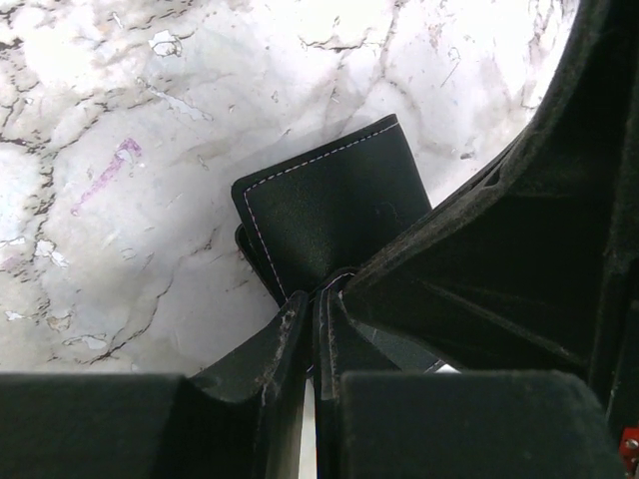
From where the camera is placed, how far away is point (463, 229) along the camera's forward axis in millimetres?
97

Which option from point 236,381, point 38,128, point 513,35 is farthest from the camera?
point 513,35

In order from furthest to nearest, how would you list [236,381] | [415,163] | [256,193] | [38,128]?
[415,163] → [256,193] → [38,128] → [236,381]

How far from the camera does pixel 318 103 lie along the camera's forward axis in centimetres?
16.0

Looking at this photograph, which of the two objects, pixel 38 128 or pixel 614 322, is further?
pixel 38 128

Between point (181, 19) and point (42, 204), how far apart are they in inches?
2.61

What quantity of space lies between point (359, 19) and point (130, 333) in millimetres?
139

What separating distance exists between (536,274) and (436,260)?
25 mm

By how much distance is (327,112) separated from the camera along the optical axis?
0.533ft

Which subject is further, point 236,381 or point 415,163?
point 415,163

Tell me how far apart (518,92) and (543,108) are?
18.1cm

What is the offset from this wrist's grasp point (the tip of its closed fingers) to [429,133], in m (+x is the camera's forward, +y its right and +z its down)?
(0.044, 0.051, -0.068)

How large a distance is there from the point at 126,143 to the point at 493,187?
0.100 metres

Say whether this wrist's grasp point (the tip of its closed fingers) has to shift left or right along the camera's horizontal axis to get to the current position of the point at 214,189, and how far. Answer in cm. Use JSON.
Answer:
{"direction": "left", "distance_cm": 3.3}

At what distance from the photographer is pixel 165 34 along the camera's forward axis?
12.8cm

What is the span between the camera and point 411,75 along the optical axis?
7.24 inches

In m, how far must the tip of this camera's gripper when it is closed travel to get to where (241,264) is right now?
0.028

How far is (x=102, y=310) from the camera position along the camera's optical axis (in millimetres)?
127

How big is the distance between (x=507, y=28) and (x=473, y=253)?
0.564ft

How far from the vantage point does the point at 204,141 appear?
13.8 centimetres

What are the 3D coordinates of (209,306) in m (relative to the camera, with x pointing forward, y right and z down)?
(0.145, -0.037, 0.022)

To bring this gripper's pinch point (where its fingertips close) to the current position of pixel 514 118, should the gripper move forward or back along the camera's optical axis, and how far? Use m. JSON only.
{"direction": "forward", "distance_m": 0.079}

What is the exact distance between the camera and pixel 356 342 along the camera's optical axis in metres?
0.095

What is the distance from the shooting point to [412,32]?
0.596ft

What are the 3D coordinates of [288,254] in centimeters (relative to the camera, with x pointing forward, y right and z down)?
(14.8, -1.1, 0.5)

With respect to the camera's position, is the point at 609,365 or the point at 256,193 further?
the point at 256,193

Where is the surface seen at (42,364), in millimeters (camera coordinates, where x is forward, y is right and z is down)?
(121, -76, 35)
